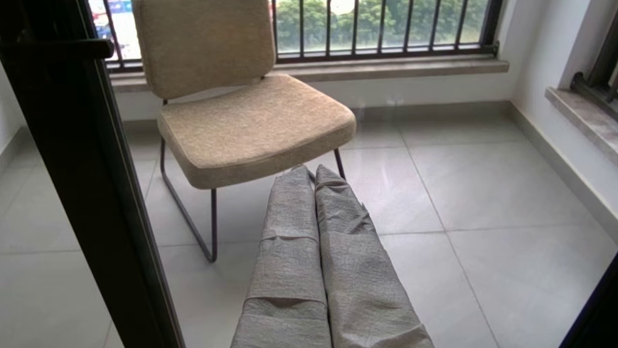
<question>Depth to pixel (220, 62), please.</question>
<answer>1.89 metres</answer>
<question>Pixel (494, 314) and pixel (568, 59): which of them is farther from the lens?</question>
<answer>Pixel (568, 59)</answer>
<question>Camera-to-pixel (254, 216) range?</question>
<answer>1.87 metres</answer>
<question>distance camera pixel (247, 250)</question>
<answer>1.72 metres</answer>
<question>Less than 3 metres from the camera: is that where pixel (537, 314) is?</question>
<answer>Yep</answer>
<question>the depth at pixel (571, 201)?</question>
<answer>1.98 metres</answer>
